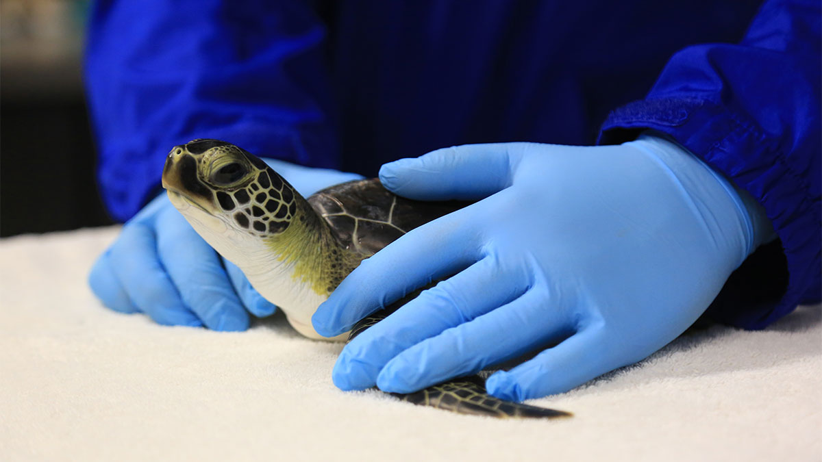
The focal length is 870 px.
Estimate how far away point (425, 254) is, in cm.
34.2
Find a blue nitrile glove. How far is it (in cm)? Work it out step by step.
Position in the image: (543, 265)
Endpoints: (316, 327), (757, 205)
Size in pixels = sqrt((757 - 316)^2 + (327 - 205)^2) = 458 px
True size ≈ 18.0 cm
Depth = focal length * true size / size in pixels = 870 * 18.0 / 458 = 34.2 cm
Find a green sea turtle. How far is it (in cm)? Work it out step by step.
Position in the image: (307, 245)
Endpoints: (172, 150), (560, 416)
Size in pixels = sqrt((560 - 172)^2 + (416 - 150)^2) = 470 px
True size ≈ 19.4 cm
Depth = focal length * true size / size in pixels = 870 * 19.4 / 470 = 35.9 cm
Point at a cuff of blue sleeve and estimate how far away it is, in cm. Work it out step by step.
Position in the image: (751, 175)
Endpoints: (677, 98), (802, 300)
Size in pixels = sqrt((802 - 677)^2 + (300 - 98)^2) = 238 px
True size ≈ 10.3 cm
Depth = focal length * true size / size in pixels = 870 * 10.3 / 238 = 37.7 cm
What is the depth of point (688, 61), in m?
0.403
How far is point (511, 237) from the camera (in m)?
0.338
